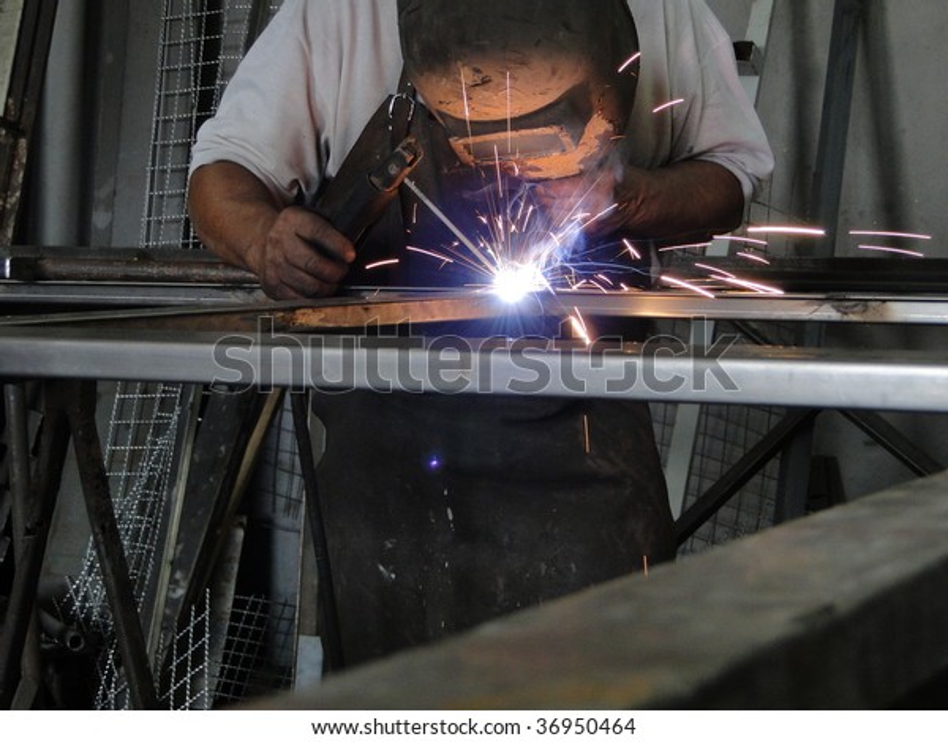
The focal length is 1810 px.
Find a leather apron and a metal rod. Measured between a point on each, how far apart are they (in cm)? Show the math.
Leather apron: at (474, 468), depth ≈ 199.0 cm
Metal rod: at (109, 542), depth ≈ 172.9 cm
Difference across the image ≈ 35.4 cm
Depth difference = 199.0 − 172.9 = 26.1 cm
Distance = √(difference across the image² + depth difference²) = √(35.4² + 26.1²) = 44.0 cm
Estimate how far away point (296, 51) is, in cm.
213.2
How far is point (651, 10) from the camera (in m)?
2.143
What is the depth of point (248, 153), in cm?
211.8
